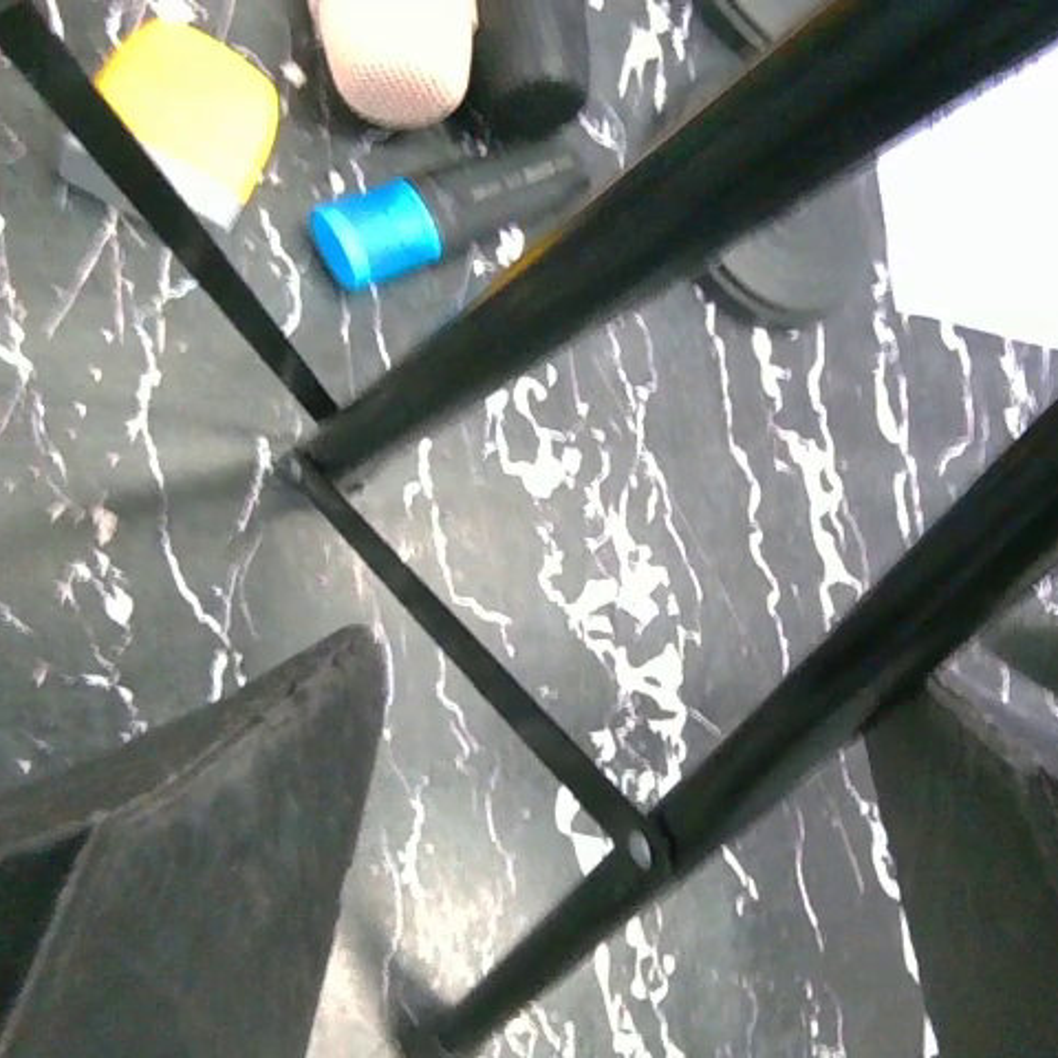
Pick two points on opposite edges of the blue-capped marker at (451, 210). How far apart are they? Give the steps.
Real size ≈ 2.5 cm
Opposite edges: (438, 170), (464, 247)
Size in pixels = sqrt((464 - 438)^2 + (247 - 170)^2) = 81 px
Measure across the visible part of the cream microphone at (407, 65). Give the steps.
Real size ≈ 4.2 cm
Opposite edges: (329, 65), (470, 65)
Size in pixels = 470 - 329 = 141 px
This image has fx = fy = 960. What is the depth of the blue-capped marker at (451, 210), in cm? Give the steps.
Distance = focal length * real size / size in pixels = 960 * 2.5 / 81 = 29.6 cm
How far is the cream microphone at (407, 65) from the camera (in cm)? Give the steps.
Distance = focal length * real size / size in pixels = 960 * 4.2 / 141 = 28.6 cm
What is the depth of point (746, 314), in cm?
39.1
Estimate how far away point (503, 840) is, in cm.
29.5
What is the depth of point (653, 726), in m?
0.333
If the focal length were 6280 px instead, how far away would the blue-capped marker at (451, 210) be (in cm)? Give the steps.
Distance = focal length * real size / size in pixels = 6280 * 2.5 / 81 = 193.8 cm
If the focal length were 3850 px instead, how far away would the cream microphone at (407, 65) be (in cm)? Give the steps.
Distance = focal length * real size / size in pixels = 3850 * 4.2 / 141 = 114.7 cm
